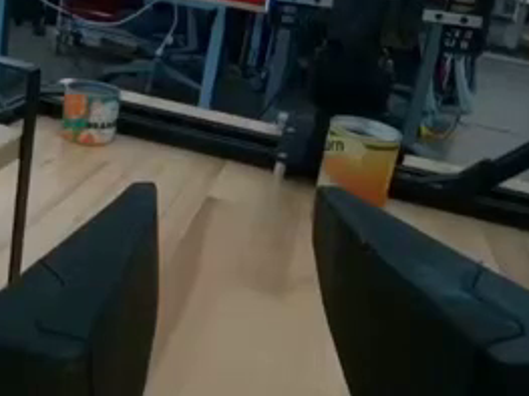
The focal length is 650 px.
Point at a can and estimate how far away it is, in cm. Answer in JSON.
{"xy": [361, 145], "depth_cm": 58.2}
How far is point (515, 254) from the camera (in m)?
0.64
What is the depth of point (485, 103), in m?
3.94
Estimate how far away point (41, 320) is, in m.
0.06
